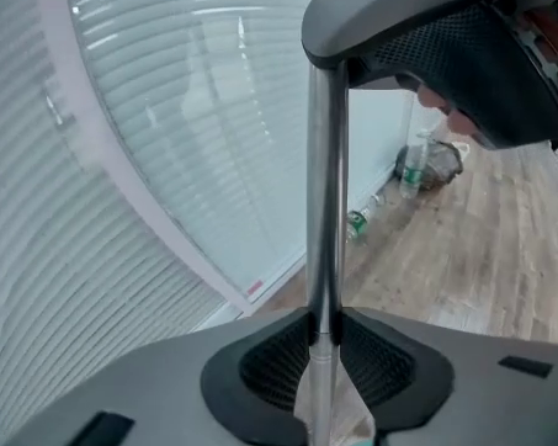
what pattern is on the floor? It has a wood-grain plank pattern.
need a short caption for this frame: A gripper's view of a white slatted wall and a floor with plastic bottles on it.
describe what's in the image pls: A wide-angle view past a grey and black device with a shiny metal rod shows white slatted panels, a wood-look floor, a couple of clear plastic bottles and a dark bag, with fingertips at the upper right.
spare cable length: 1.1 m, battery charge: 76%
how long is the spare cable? The spare cable is 1.1 m long.
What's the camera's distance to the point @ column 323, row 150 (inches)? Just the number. 3.5
